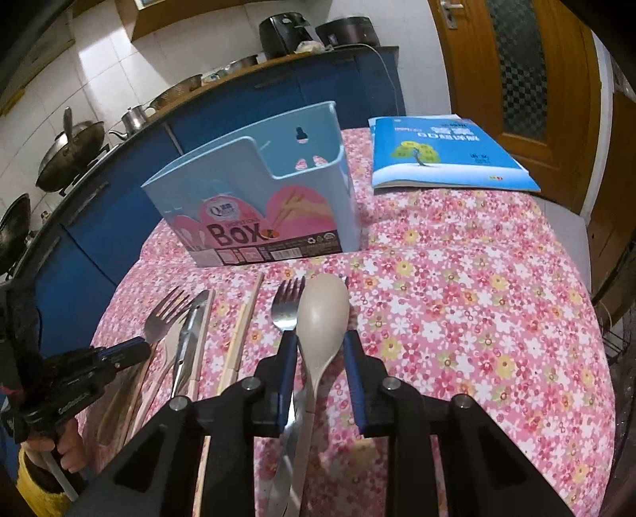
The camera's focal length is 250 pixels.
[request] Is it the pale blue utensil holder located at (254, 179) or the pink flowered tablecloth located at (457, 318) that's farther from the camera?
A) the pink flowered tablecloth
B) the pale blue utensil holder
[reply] B)
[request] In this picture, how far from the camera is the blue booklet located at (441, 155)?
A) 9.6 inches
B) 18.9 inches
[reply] A)
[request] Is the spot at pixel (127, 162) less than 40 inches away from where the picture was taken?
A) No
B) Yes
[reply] B)
